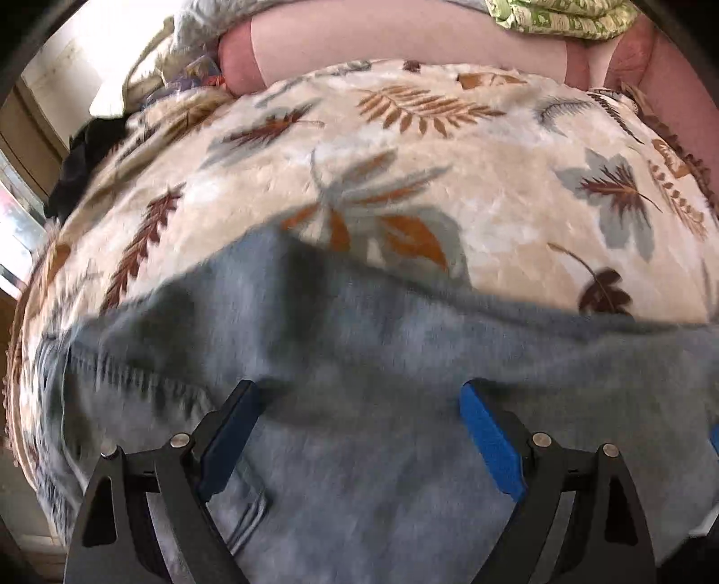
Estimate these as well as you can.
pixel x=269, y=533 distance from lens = 9 centimeters
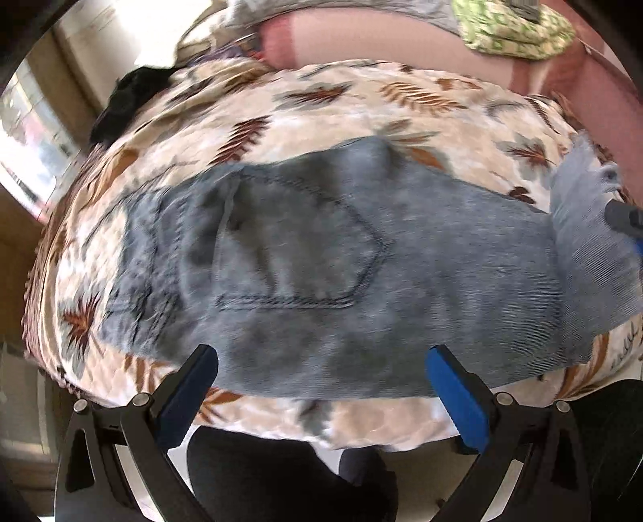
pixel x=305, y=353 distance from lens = 15 centimeters
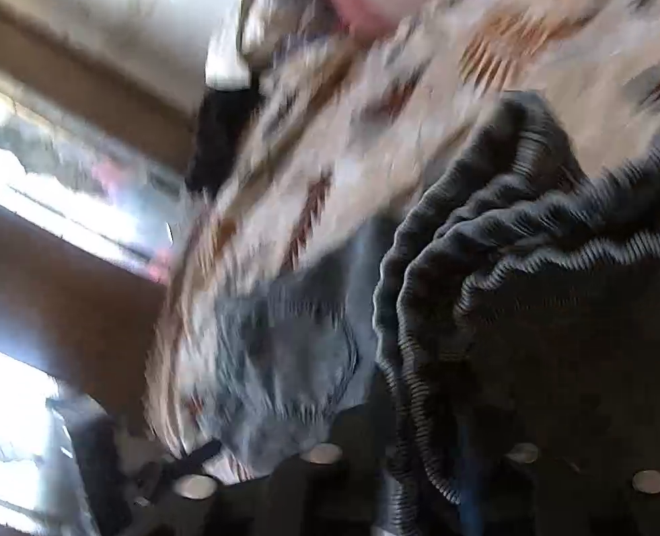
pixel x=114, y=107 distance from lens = 124 centimeters
